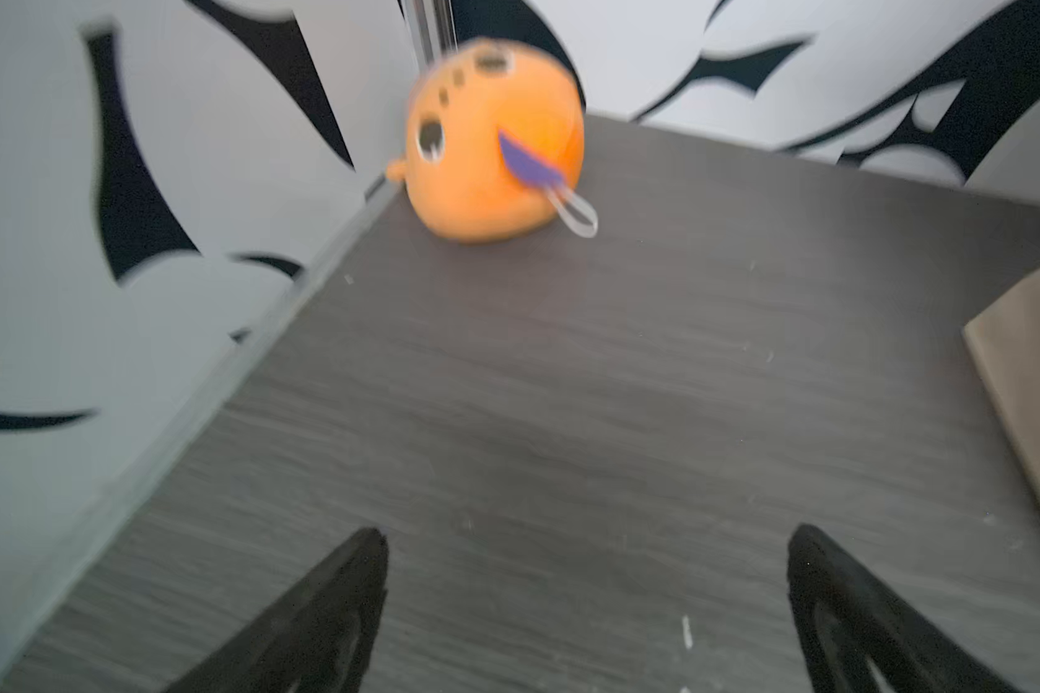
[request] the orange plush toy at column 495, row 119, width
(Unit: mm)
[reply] 104 millimeters.
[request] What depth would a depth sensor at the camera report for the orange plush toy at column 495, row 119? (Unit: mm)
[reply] 218 millimeters.
